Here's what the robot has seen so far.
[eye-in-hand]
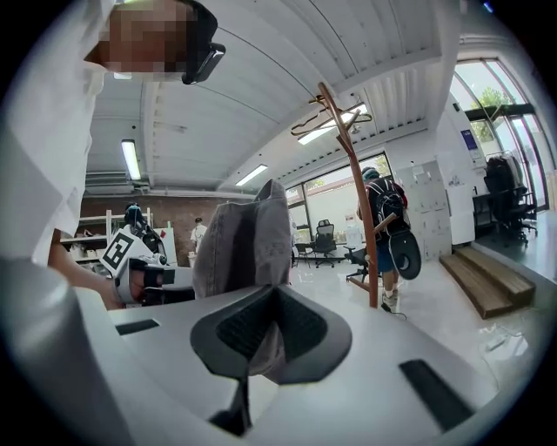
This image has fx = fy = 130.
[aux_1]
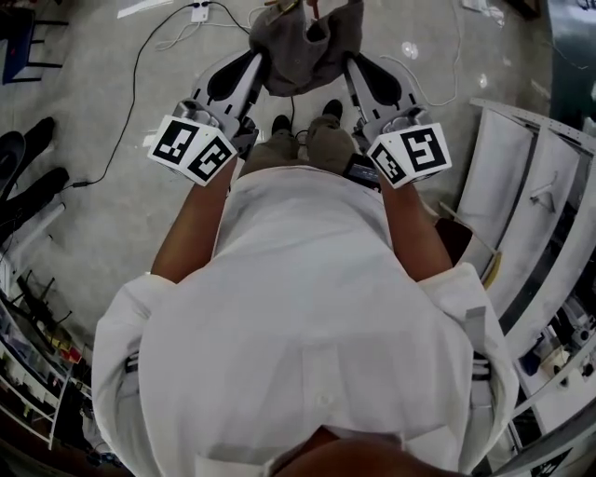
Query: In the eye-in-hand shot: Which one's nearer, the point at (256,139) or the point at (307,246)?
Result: Should be the point at (256,139).
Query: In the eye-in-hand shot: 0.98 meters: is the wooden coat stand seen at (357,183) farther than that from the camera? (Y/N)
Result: N
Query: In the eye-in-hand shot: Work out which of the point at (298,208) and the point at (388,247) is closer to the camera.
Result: Looks like the point at (388,247).
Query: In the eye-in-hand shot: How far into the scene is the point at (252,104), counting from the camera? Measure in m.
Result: The point at (252,104) sits about 1.53 meters away.
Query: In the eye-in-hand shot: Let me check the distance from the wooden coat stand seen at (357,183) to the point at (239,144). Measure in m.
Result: My estimate is 2.70 meters.
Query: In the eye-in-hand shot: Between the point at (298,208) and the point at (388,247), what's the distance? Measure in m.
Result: ~3.52 meters
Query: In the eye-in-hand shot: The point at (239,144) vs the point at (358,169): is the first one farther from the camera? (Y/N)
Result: Y
